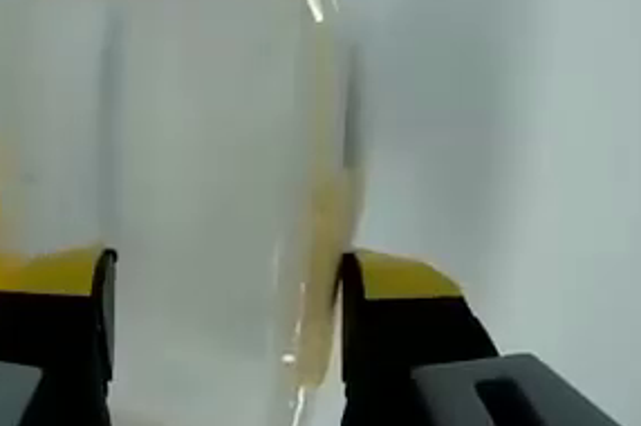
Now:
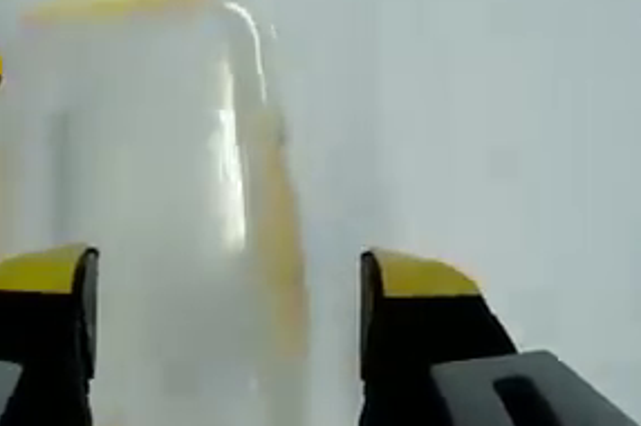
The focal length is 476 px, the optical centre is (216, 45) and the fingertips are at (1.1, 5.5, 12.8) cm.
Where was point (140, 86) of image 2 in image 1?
[184, 50]
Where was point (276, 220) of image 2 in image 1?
[314, 217]
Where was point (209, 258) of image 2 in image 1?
[245, 254]
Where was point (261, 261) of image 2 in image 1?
[295, 255]
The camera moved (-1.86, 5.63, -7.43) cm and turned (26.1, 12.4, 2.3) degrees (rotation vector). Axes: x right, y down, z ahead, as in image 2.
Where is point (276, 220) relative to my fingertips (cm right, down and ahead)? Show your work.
Same point in image 1: (314, 217)
Lens distortion: small
With the camera's turn undone = (314, 217) rotated by (-26.1, -12.4, -2.3) degrees = (237, 523)
Shift in y = 523 - 220 = 303 px
Pixels from centre = 523 - 45 = 478 px
Depth = (focal length * move down - pixels from centre * move ahead) / shift = (476 * 5.63 - 478 * (-7.43)) / 303 = (2679.88 - (-3551.54)) / 303 = 6231.42 / 303 = 20.6 cm
Right of the camera ≈ 2.7 cm
Down from the camera ≈ 8.0 cm
From the fingertips = (right, down, depth) - fingertips = (2.7, 8.0, 20.6) - (1.1, 5.5, 12.8) = (1.6, 2.5, 7.8) cm
Between the fingers? no
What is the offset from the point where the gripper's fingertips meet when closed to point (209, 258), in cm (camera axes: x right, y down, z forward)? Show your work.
Same point in image 1: (245, 254)
Lens distortion: significant, but it mostly cancels in the depth
With the camera's turn undone = (245, 254) rotated by (-26.1, -12.4, -2.3) degrees = (147, 614)
Shift in y = 614 - 258 = 356 px
Pixels from centre = 614 - 45 = 569 px
Depth = (focal length * move down - pixels from centre * move ahead) / shift = (476 * 5.63 - 569 * (-7.43)) / 356 = (2679.88 - (-4227.67)) / 356 = 6907.55 / 356 = 19.4 cm
Right of the camera ≈ -0.3 cm
Down from the camera ≈ 9.4 cm
From the fingertips = (right, down, depth) - fingertips = (-0.3, 9.4, 19.4) - (1.1, 5.5, 12.8) = (-1.4, 3.9, 6.6) cm
Between the fingers? no
